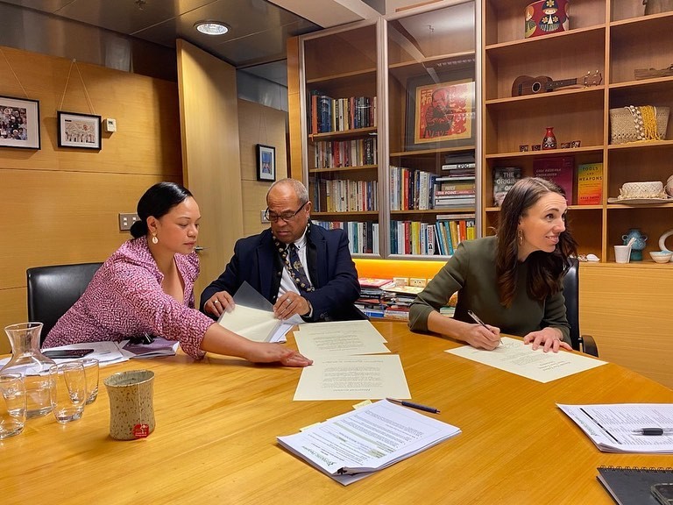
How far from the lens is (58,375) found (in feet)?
3.39

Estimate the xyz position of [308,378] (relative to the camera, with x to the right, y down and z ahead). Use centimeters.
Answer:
(-7, 32, 126)

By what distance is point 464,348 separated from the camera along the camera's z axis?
60.6 inches

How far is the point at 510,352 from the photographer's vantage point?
148 cm

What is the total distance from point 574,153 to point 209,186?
8.18 feet

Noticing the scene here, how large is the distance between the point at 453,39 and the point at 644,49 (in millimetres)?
1073

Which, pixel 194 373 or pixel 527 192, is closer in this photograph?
pixel 194 373

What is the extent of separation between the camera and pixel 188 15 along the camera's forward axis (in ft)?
10.3

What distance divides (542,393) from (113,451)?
0.93 meters

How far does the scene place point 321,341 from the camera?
62.9 inches

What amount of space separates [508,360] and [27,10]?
3.36 meters

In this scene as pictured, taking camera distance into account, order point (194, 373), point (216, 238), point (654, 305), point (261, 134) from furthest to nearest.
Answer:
point (261, 134) → point (216, 238) → point (654, 305) → point (194, 373)

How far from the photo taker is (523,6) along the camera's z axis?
3.02 meters

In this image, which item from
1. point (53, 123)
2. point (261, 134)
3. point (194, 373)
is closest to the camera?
point (194, 373)

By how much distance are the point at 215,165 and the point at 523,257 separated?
2607mm

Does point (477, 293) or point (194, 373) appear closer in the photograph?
point (194, 373)

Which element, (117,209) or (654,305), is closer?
(654,305)

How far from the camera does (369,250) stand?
11.1 ft

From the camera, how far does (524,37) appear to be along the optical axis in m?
2.99

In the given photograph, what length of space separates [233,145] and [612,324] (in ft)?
9.76

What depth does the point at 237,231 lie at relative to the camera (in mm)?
4020

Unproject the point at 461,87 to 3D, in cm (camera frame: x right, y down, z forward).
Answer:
(77, -102, 302)

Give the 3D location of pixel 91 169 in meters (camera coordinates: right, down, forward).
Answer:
(-1.63, -0.55, 3.24)
